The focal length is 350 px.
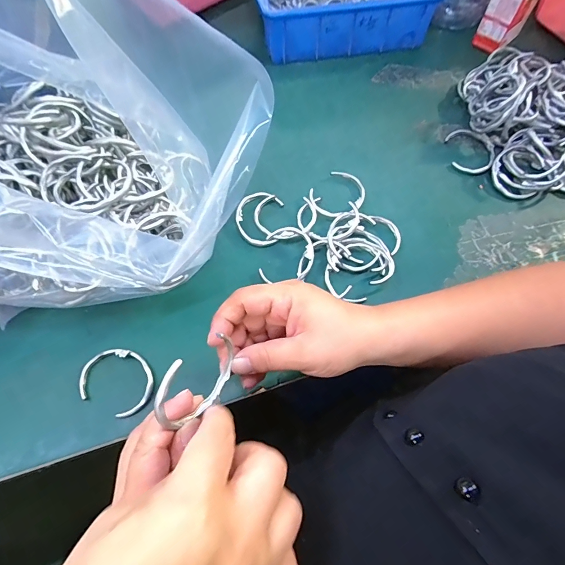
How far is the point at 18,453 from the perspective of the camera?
298 millimetres

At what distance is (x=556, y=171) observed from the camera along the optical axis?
400 millimetres

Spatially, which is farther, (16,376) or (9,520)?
(9,520)

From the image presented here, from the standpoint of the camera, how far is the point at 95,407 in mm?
312

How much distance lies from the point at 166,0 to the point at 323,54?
23.0 cm

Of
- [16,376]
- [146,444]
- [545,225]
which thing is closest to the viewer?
[146,444]

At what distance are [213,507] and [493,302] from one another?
0.236 m

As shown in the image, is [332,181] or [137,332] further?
[332,181]

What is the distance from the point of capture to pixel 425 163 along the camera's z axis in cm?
42.7

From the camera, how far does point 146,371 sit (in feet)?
1.052

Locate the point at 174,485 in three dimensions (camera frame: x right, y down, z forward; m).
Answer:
(-0.044, 0.083, 0.144)

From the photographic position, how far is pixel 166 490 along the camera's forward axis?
143mm

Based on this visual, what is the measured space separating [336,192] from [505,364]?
252mm

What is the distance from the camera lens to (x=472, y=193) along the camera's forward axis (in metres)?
0.407

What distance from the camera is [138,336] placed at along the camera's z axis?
13.39 inches

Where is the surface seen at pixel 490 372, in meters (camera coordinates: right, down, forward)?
(0.132, 0.057, 0.223)

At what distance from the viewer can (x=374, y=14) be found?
0.453 metres

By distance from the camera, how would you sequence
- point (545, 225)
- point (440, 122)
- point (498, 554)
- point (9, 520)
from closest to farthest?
point (498, 554), point (545, 225), point (440, 122), point (9, 520)

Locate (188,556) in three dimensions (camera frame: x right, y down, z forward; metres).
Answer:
(-0.034, 0.099, 0.127)

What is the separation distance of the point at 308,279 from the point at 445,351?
155mm

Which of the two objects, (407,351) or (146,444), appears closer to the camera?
(146,444)

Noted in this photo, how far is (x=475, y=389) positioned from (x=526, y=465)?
0.057m

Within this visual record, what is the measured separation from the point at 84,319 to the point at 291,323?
0.225 meters
